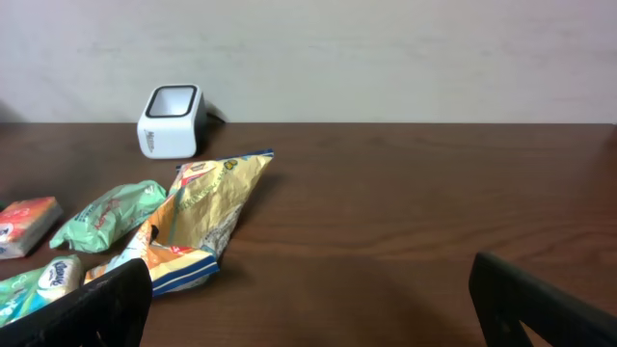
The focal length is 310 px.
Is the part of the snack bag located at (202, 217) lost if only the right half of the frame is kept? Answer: yes
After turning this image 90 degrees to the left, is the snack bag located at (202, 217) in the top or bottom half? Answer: bottom
